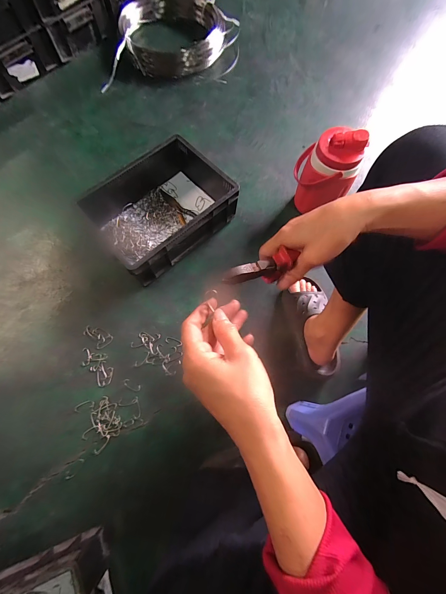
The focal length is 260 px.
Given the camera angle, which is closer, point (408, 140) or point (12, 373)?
point (408, 140)

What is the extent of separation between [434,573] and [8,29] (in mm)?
1477

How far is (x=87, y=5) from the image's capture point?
89.1 centimetres

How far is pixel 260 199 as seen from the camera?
771 mm

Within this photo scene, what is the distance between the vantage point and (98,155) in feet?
2.66

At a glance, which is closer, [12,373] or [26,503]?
[26,503]

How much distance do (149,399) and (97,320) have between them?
9.05 inches

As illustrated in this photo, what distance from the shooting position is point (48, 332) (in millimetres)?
632

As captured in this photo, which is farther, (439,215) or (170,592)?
(439,215)

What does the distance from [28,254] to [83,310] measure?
0.23 m

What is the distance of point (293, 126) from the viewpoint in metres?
0.86

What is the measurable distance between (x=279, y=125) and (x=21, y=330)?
94.0 cm

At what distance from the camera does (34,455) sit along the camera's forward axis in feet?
1.78

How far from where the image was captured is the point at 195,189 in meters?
0.77

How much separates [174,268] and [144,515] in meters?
0.53

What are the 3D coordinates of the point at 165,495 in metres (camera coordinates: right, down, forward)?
(-0.117, 0.404, 0.536)

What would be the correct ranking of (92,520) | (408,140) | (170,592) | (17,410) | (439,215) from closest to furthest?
(170,592)
(439,215)
(408,140)
(92,520)
(17,410)

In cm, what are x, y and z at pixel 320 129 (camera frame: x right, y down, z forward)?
(32.2, -55.6, 87.4)

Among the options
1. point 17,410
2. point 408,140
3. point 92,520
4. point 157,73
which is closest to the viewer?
point 408,140

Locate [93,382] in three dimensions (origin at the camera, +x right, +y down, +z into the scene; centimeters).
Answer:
(-29.1, 19.2, 59.3)

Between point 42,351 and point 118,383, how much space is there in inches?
7.91

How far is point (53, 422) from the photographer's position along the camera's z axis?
565 mm

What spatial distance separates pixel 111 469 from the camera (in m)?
0.54
